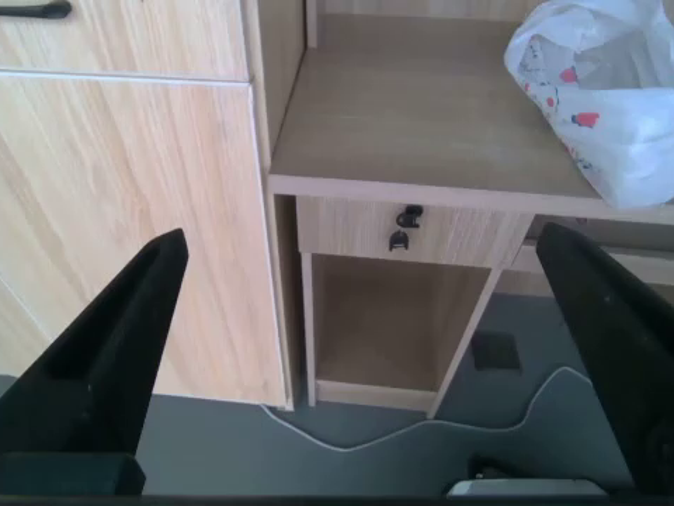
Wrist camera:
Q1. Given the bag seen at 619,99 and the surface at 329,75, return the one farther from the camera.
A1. The surface at 329,75

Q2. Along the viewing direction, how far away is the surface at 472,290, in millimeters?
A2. Around 721 millimeters

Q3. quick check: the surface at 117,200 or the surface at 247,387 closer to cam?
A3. The surface at 117,200

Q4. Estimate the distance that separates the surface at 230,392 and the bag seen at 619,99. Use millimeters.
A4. Around 778 millimeters

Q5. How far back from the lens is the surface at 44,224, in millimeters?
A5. Around 566 millimeters

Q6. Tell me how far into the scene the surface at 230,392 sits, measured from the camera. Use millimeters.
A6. Around 894 millimeters

